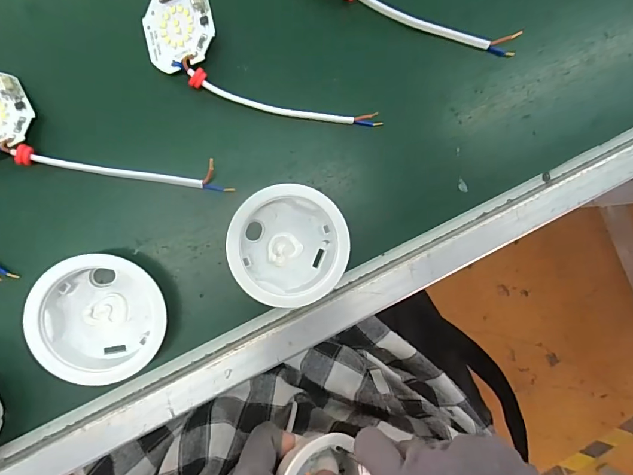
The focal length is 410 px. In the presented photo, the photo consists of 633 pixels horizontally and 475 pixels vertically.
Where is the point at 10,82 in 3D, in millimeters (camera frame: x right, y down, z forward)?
(-177, -90, 238)

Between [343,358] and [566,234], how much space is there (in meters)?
0.97

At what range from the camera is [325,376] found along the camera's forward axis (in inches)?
14.79

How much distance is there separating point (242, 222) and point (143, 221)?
6.5 centimetres

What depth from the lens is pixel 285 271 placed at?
0.27m

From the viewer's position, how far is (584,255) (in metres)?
1.10

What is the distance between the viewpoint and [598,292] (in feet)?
3.67

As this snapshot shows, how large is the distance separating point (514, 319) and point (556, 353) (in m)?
0.16

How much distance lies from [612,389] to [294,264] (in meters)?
1.34

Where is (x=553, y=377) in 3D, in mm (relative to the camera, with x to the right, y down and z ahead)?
(668, 396, 1158)

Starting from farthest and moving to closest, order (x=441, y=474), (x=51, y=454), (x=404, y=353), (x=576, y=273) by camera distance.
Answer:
(x=576, y=273), (x=404, y=353), (x=51, y=454), (x=441, y=474)

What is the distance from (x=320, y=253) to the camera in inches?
10.64

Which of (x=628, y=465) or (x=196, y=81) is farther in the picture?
(x=628, y=465)

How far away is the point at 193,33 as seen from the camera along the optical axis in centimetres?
24.2

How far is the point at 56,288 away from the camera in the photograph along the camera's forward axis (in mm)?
238

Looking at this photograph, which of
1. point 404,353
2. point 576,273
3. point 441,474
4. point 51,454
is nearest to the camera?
point 441,474

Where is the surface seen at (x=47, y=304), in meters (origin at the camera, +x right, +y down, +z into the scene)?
(-0.153, 0.038, 0.234)

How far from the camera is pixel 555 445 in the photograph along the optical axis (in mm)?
1191

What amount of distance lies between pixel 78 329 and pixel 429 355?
0.30 meters

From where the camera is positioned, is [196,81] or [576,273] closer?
[196,81]

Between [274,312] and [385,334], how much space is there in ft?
0.50

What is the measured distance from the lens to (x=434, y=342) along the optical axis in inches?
15.92

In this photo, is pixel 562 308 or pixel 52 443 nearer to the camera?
pixel 52 443
